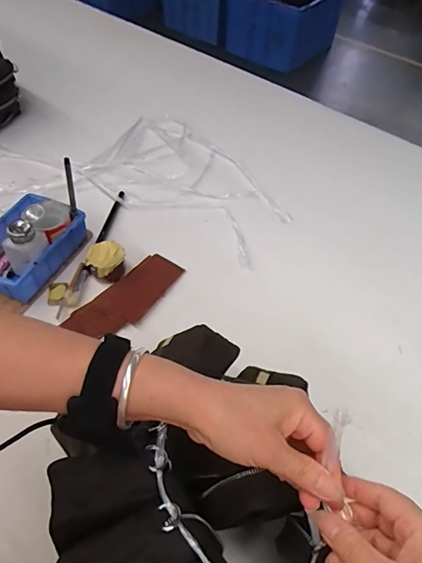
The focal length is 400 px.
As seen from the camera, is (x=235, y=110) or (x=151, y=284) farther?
(x=235, y=110)

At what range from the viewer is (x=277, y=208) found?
87.3cm

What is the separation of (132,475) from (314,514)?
0.15 metres

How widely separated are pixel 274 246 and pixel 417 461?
422 mm

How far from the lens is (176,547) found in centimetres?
31.3

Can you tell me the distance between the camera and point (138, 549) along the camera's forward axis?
0.31 m

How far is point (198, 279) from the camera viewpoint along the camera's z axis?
2.407 ft

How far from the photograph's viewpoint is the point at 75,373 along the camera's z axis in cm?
28.6

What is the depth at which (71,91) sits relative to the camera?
117.2 centimetres

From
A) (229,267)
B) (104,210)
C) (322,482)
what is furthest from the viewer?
(104,210)

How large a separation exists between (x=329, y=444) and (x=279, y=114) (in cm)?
131.1

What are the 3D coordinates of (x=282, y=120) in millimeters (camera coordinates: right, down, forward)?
(248, -556, 1394)

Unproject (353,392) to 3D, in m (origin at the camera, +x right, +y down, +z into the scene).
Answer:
(0.218, 0.170, 0.621)

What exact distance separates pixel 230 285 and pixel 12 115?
2.513 feet

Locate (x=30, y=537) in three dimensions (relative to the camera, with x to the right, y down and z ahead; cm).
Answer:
(-21.9, 31.1, 49.2)

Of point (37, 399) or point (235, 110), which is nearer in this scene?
point (37, 399)

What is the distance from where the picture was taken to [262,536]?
1.625ft

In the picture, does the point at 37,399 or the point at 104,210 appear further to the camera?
the point at 104,210

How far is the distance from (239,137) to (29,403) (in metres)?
1.33

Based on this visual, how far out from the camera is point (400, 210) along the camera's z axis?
1.03 meters

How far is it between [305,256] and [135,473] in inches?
21.36

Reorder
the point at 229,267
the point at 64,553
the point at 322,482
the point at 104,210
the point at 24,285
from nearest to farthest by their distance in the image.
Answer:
the point at 322,482 < the point at 64,553 < the point at 24,285 < the point at 229,267 < the point at 104,210

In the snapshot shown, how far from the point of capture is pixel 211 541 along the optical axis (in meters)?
0.34
